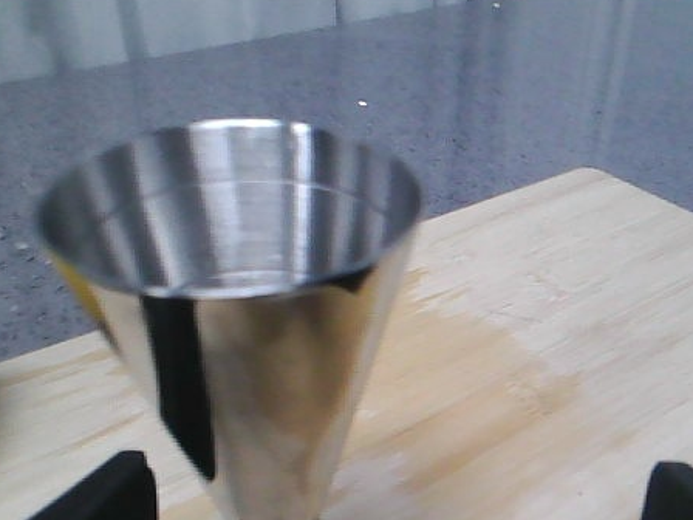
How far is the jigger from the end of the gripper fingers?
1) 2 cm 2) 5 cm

2)

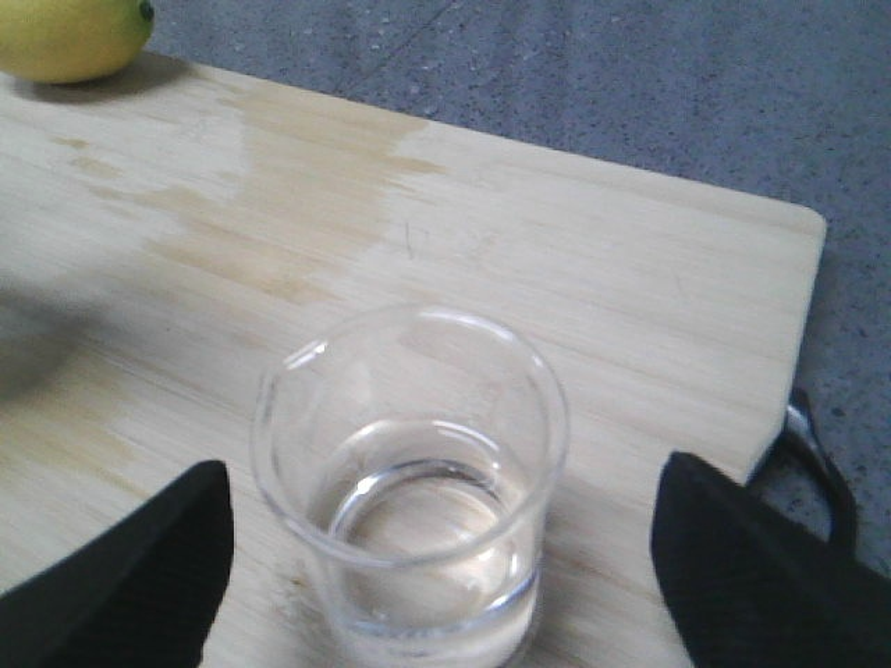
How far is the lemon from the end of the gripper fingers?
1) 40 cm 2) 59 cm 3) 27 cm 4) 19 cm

3)

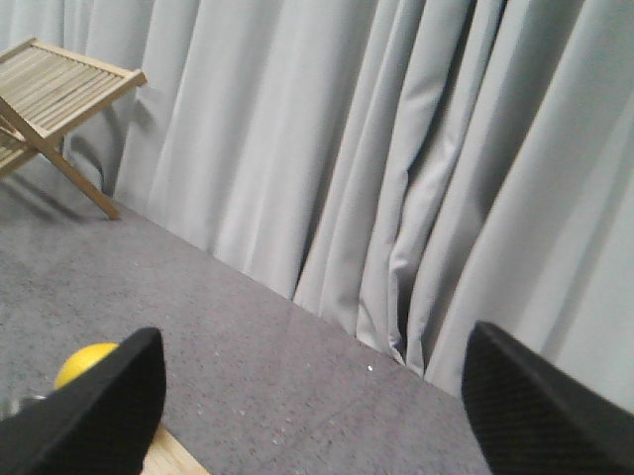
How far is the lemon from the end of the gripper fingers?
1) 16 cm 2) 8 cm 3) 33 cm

3)

